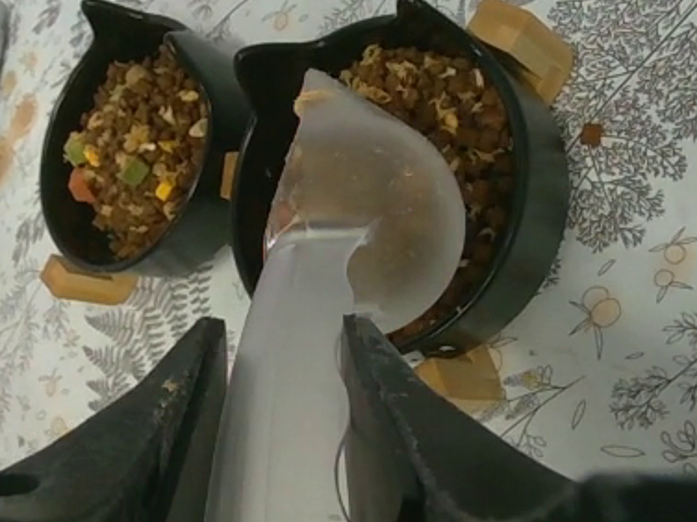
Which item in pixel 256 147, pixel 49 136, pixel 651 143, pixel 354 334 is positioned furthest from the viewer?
pixel 49 136

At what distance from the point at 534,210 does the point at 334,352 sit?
0.134 metres

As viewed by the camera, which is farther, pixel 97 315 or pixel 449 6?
pixel 97 315

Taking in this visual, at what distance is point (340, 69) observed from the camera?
0.323m

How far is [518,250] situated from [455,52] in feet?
0.256

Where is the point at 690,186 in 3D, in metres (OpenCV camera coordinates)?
(0.115, -0.026, 0.280)

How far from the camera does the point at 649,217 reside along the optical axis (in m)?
0.286

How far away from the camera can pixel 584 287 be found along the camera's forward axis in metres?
0.295

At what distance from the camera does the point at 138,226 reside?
0.390 meters

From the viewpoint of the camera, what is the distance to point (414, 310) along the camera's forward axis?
0.203 metres

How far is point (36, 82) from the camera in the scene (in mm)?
526

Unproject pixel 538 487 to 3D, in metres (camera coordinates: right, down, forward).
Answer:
(0.018, 0.021, 0.078)

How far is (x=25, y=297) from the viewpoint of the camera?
494 mm

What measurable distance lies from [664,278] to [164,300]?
248mm

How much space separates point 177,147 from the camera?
374 mm

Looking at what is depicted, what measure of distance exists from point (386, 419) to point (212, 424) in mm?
33

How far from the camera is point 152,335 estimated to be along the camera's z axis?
1.377 feet

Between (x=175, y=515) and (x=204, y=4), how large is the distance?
0.397 metres

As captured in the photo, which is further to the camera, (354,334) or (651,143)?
(651,143)

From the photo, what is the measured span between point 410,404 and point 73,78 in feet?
1.172

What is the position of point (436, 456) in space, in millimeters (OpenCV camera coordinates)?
(9, 21, 86)

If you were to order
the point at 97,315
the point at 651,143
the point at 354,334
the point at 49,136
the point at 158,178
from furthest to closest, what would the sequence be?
the point at 97,315 → the point at 49,136 → the point at 158,178 → the point at 651,143 → the point at 354,334

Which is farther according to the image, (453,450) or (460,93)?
(460,93)
